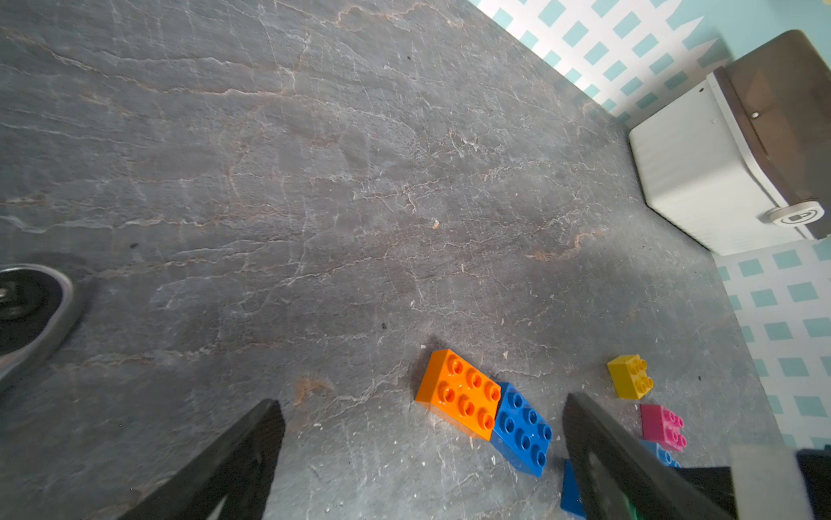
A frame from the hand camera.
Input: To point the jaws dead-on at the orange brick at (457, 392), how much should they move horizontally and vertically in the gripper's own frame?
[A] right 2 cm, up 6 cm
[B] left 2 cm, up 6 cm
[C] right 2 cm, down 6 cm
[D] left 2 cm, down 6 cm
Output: C
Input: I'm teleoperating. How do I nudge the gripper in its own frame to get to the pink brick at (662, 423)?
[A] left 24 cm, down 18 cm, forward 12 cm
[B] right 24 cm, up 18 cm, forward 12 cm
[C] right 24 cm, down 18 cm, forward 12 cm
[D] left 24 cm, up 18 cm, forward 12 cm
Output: C
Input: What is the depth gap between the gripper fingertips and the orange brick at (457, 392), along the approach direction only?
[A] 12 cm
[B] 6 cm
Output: B
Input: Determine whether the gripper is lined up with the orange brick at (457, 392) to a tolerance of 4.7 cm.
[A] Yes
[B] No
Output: B
